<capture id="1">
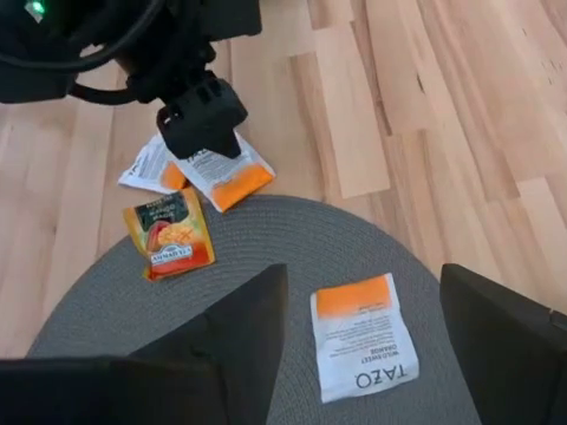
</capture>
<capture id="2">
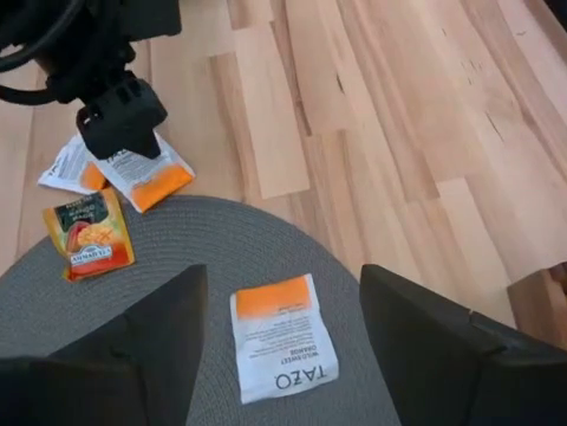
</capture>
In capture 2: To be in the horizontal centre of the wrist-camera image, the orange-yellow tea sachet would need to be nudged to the right.
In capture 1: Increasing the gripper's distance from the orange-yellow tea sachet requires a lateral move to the right.
